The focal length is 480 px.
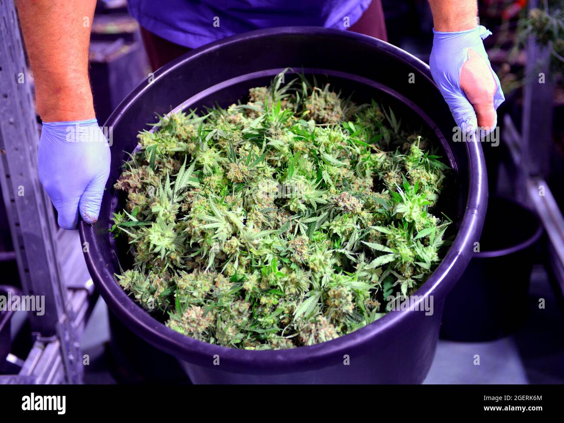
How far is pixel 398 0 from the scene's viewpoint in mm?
3482

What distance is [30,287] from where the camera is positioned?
4.10 feet

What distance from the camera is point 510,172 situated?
206 cm

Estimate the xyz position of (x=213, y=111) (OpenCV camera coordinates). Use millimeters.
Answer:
(-143, -211, 1017)

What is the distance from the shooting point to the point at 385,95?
1004 millimetres

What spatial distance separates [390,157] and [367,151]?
5cm

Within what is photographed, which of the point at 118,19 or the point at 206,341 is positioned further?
the point at 118,19

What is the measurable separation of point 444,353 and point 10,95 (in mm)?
1380

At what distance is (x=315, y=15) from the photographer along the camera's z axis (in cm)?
109

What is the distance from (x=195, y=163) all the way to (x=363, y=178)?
0.32 metres

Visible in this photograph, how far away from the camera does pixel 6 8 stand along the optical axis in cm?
102

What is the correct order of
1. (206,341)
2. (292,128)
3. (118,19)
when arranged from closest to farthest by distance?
(206,341), (292,128), (118,19)

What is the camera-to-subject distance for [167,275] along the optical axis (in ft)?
2.71

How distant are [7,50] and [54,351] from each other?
0.76m

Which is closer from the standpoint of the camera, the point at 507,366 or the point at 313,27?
the point at 313,27

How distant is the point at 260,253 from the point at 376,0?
78 centimetres

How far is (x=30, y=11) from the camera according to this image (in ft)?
2.57

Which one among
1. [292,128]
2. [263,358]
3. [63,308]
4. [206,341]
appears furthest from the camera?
[63,308]

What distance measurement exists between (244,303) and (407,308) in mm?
257

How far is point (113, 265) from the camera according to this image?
839 millimetres

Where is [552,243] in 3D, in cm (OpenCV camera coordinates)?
(90, 11, 161)

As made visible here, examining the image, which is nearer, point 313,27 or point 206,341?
point 206,341

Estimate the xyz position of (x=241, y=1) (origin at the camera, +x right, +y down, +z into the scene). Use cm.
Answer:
(-9, -46, 106)
